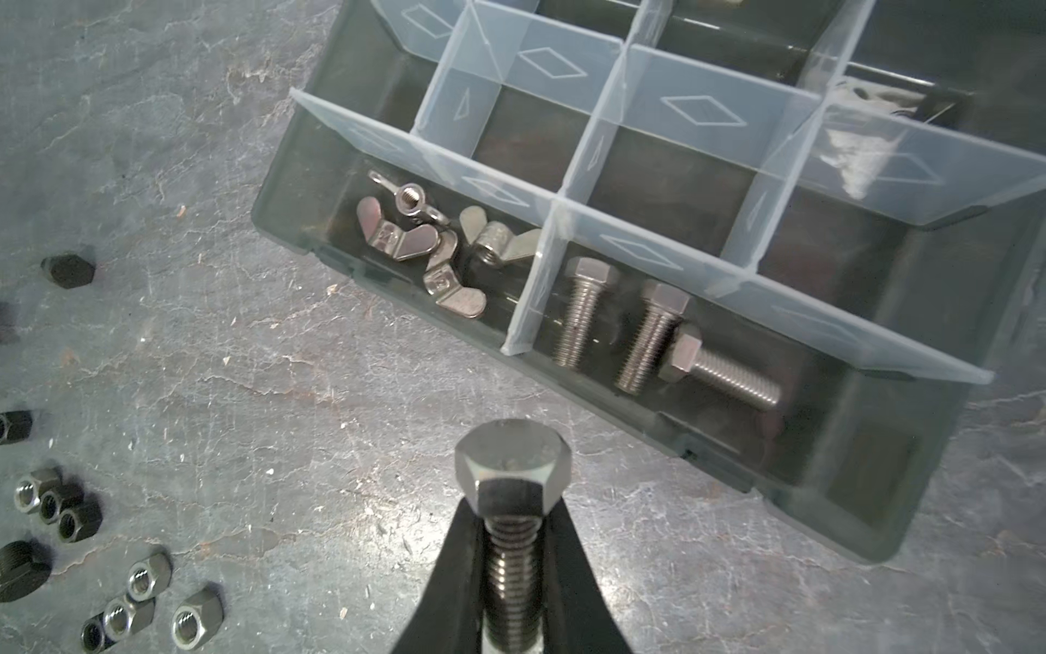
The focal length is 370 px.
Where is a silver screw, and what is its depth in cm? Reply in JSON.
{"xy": [594, 276], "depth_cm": 17.1}
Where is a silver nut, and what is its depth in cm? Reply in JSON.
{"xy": [198, 616], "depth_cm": 21.6}
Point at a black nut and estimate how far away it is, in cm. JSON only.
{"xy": [81, 519], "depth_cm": 24.7}
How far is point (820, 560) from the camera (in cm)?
16.3
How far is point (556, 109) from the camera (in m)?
0.207
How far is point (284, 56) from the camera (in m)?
0.259
